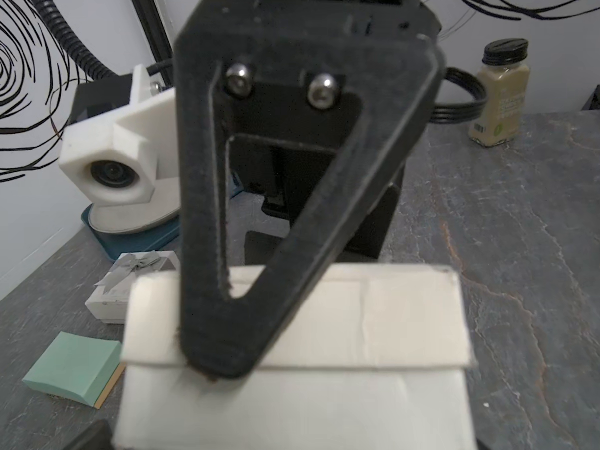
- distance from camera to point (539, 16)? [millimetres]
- I'd say 480 millimetres.
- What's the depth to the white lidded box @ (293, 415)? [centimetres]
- Its depth is about 6.6 centimetres.
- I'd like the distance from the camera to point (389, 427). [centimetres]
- Maybe 6.4 centimetres.
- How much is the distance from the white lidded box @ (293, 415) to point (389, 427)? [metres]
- I'd say 0.019 metres.
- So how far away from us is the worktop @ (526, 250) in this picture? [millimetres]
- The worktop @ (526, 250) sits about 321 millimetres away.
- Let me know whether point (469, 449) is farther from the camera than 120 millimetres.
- no
